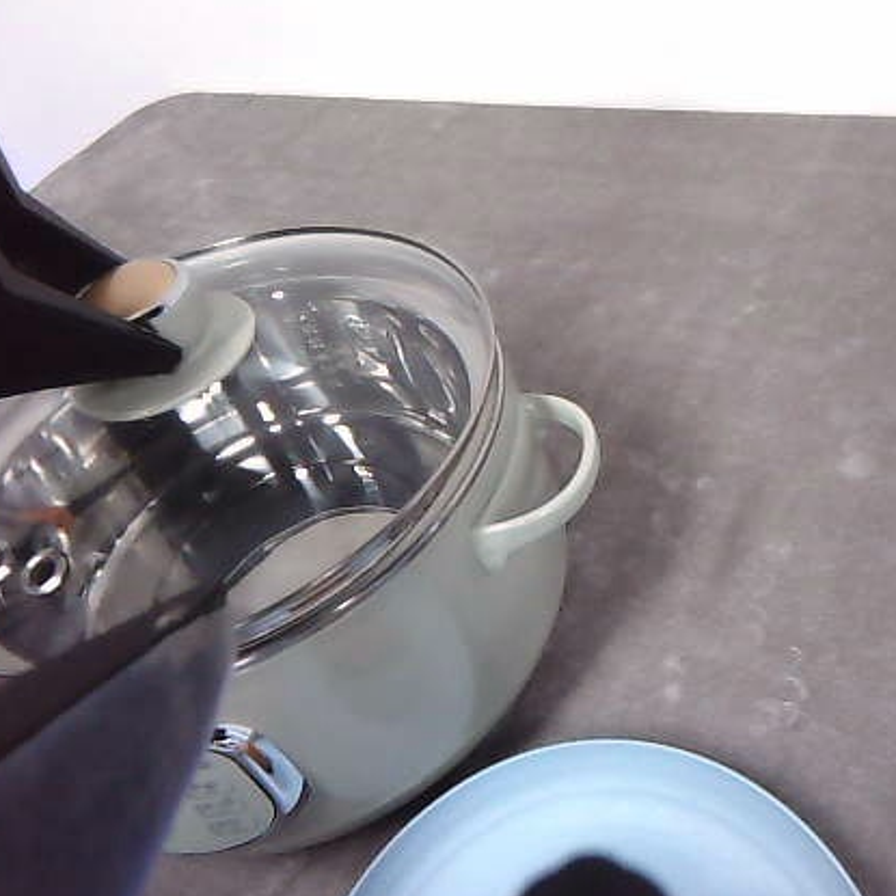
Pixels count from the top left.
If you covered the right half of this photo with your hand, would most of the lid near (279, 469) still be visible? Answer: yes
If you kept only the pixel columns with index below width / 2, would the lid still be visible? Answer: yes
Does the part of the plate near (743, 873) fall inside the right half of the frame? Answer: yes
